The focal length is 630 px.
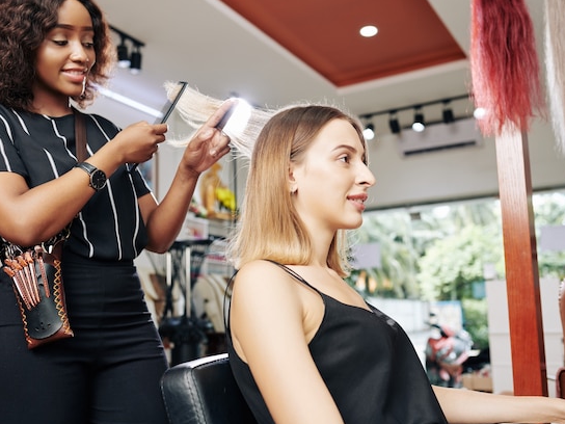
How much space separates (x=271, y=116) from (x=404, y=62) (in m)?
4.65

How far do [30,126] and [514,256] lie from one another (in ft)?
3.99

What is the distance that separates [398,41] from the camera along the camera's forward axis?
17.2 feet

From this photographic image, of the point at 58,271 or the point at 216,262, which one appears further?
the point at 216,262

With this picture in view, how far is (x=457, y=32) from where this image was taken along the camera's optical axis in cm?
480

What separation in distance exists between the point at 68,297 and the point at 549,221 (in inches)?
238

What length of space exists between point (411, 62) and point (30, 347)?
511 centimetres

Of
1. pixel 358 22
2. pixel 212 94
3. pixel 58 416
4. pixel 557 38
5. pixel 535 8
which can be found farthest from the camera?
pixel 212 94

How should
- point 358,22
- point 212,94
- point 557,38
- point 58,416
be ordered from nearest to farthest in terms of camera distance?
1. point 58,416
2. point 557,38
3. point 358,22
4. point 212,94

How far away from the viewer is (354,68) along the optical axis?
5773mm

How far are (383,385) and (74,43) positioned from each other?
91 centimetres

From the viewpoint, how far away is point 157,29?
4.64 m

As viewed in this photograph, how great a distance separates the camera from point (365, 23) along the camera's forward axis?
491 cm

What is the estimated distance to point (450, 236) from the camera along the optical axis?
698 centimetres

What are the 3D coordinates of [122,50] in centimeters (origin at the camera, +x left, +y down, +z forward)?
(118, -119, 464)

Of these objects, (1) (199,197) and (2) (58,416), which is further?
(1) (199,197)

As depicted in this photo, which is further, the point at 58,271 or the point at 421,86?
the point at 421,86

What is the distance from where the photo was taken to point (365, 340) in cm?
108

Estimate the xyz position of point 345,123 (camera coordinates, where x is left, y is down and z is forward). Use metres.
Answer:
(-0.13, -0.18, 1.30)

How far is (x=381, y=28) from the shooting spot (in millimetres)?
5017

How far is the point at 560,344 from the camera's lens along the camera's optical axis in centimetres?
450

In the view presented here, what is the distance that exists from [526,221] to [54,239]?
1164mm

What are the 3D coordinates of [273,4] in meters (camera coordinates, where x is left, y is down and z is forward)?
(0.06, -1.50, 4.58)
